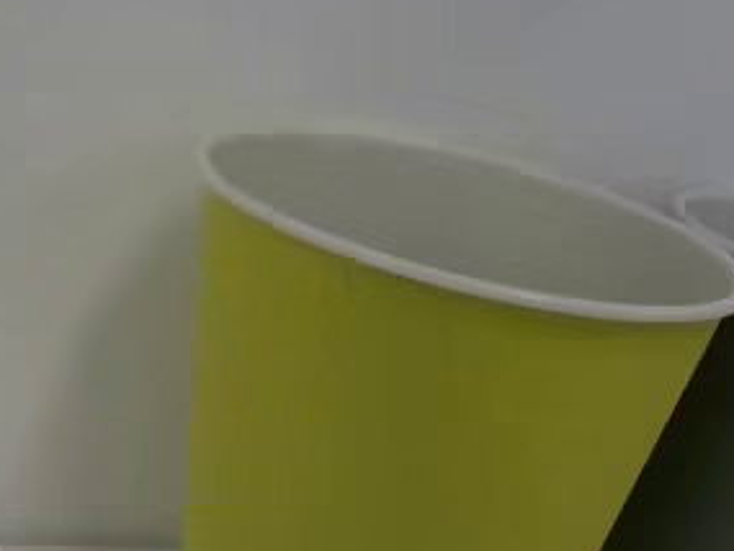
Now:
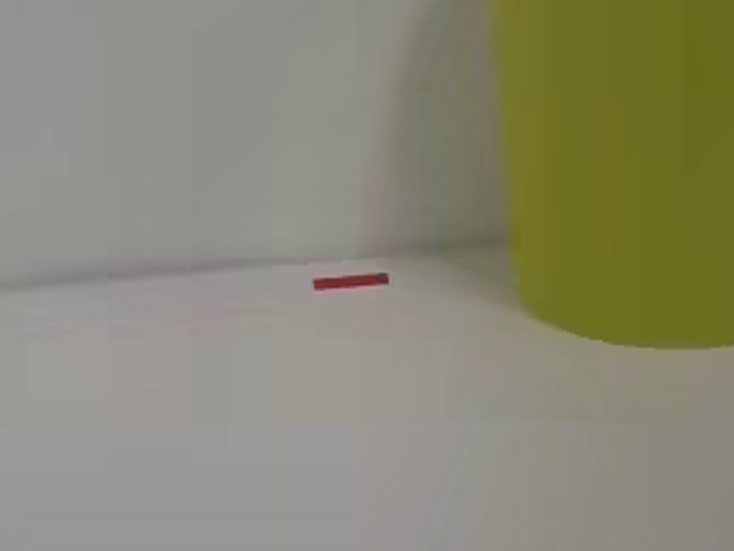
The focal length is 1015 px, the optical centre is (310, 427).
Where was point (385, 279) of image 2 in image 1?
out of view
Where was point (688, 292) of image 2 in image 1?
out of view
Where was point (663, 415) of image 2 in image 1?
out of view
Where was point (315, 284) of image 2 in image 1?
out of view
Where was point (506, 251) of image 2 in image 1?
out of view
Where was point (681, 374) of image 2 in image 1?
out of view
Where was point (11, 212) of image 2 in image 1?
out of view
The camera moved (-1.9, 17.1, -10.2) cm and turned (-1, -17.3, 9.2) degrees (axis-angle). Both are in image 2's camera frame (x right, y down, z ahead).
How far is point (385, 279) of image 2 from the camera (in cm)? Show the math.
Match in image 1: out of view, so can't triangulate
Estimated depth ≈ 61.1 cm
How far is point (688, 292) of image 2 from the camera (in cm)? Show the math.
Match in image 1: out of view, so can't triangulate
Estimated depth ≈ 48.2 cm
